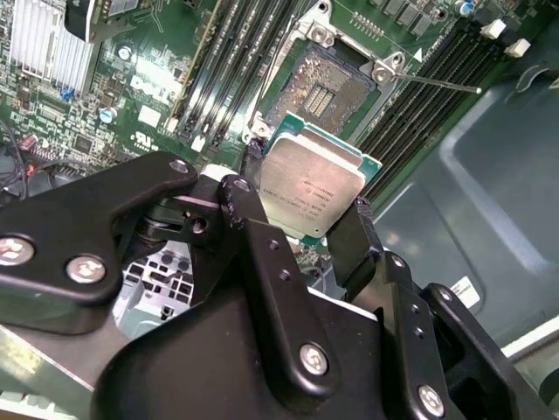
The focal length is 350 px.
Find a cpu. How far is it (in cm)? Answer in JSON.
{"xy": [311, 180], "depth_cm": 14.4}
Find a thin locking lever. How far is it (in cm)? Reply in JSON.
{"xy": [436, 82], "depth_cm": 17.7}
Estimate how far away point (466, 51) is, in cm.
20.7
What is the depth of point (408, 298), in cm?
9.8
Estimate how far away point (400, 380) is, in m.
0.07
